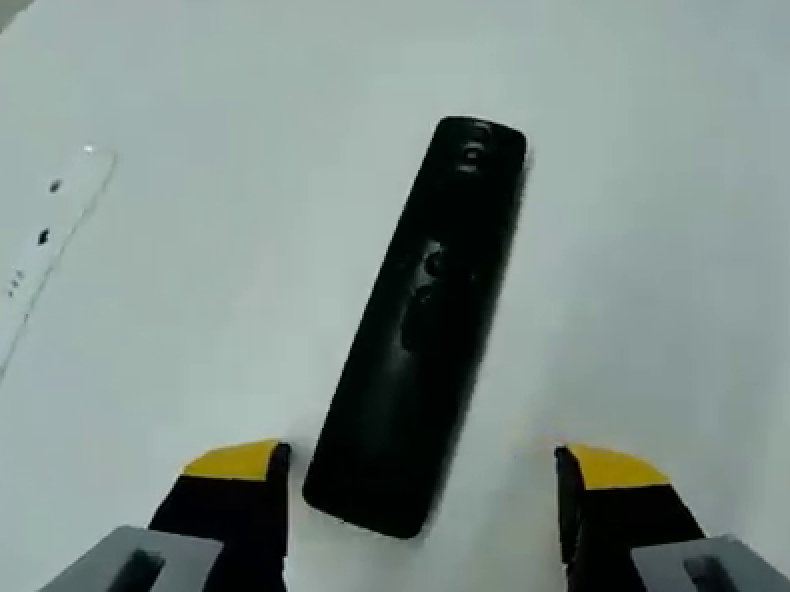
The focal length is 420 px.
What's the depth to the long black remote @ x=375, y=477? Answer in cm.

Close to 11.0 centimetres.

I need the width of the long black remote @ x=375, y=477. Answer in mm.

The long black remote @ x=375, y=477: about 39 millimetres.

